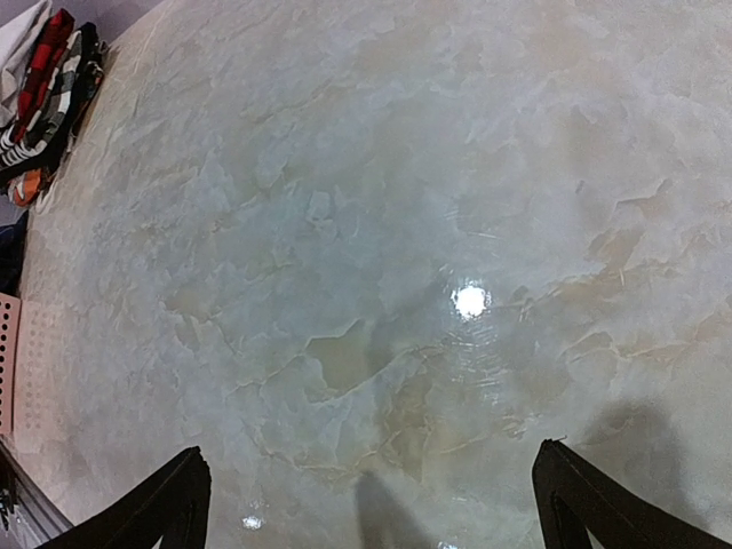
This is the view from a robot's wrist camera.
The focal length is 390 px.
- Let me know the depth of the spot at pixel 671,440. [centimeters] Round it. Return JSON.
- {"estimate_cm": 10}
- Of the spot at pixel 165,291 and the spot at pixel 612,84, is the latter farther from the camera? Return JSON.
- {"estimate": false}
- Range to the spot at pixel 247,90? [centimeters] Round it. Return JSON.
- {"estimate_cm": 26}
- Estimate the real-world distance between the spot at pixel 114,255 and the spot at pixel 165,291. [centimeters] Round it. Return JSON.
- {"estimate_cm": 9}
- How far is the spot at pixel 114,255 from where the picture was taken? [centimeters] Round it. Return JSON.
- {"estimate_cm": 28}
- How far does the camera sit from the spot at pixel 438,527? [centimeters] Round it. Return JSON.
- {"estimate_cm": 13}
